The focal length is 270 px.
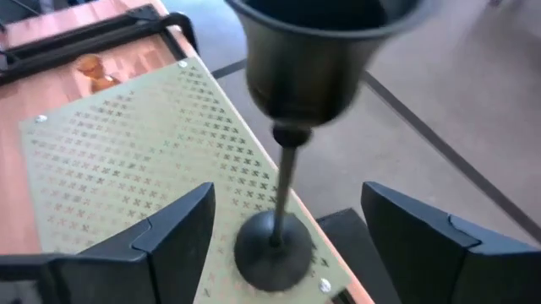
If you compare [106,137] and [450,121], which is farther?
[450,121]

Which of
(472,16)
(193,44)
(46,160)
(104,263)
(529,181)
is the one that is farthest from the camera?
(472,16)

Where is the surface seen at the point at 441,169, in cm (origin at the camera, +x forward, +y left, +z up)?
(138.7, -88.9, -8.9)

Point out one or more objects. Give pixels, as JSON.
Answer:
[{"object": "cup", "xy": [325, 51]}, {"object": "thin stem", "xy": [283, 182]}]

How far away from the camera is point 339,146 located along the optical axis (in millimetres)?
1437

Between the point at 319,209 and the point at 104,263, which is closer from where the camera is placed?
the point at 104,263

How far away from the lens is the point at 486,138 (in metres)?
1.493

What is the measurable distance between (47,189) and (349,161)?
50.77 inches

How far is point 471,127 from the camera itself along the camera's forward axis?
5.012ft

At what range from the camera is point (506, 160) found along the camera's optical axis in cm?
142.5

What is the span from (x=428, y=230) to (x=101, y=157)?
11.83 inches

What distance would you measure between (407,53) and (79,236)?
207.6 centimetres

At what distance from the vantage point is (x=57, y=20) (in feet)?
1.957

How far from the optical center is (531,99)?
1.646 meters

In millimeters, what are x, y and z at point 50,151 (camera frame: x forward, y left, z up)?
(284, 226, 0)

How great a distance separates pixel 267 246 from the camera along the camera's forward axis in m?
0.219

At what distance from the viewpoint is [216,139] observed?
295 millimetres

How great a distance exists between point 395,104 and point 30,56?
1618 millimetres
